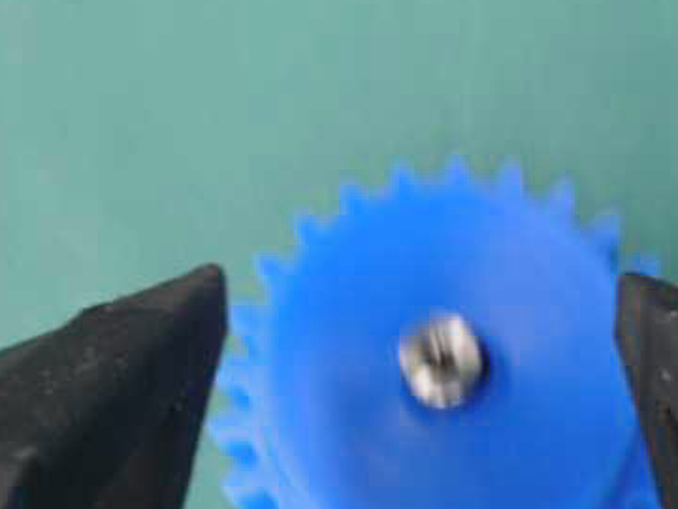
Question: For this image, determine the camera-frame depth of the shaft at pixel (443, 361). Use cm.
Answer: The estimated depth of the shaft at pixel (443, 361) from the camera is 18.3 cm.

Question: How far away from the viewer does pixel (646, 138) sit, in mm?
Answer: Along the camera's viewing axis, pixel (646, 138) is 240 mm out.

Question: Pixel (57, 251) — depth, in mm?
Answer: The estimated depth of pixel (57, 251) from the camera is 249 mm.

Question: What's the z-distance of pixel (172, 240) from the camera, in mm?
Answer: Looking through the camera, pixel (172, 240) is about 246 mm away.

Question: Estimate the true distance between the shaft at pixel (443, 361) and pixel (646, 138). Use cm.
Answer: Measured point to point, the shaft at pixel (443, 361) and pixel (646, 138) are 8.3 cm apart.

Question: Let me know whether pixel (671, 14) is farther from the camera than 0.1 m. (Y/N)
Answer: Y

